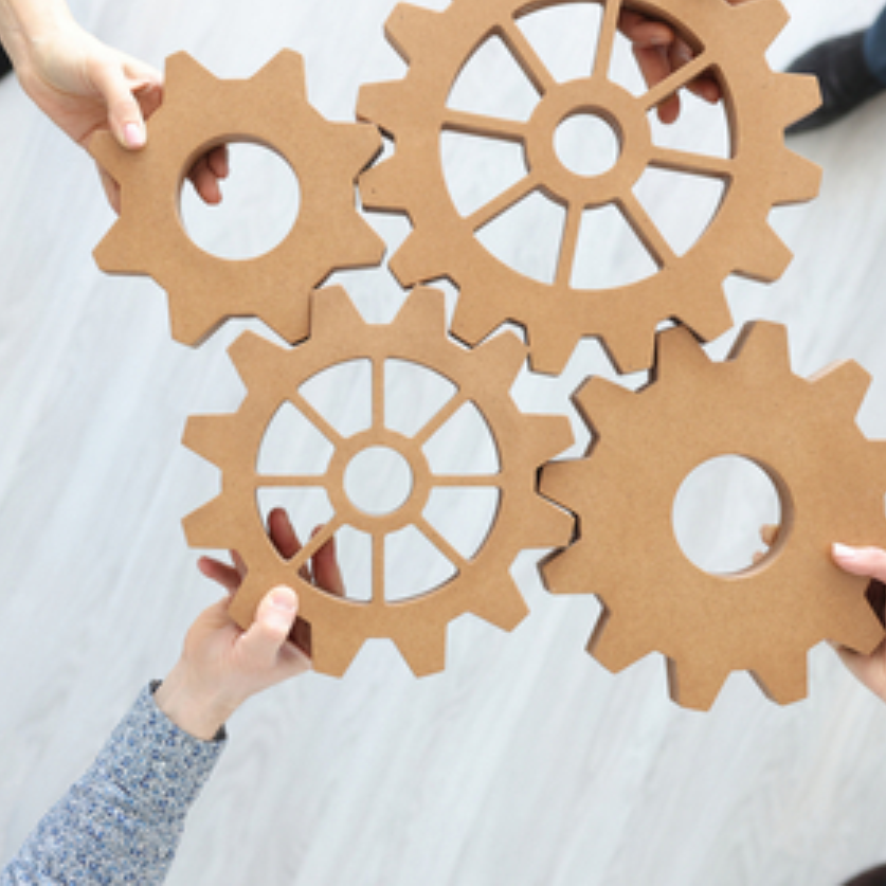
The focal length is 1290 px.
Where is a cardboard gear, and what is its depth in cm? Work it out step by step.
Pixel: (608, 103)
Edges: (401, 4), (770, 281)
Size in pixels = sqrt((770 - 401)^2 + (281 - 4)^2) = 461 px
Real size: about 31.0 cm
Depth = focal length * real size / size in pixels = 1290 * 31.0 / 461 = 86.7 cm
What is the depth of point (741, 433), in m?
0.881
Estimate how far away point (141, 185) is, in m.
0.858
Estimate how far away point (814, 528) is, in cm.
88.5
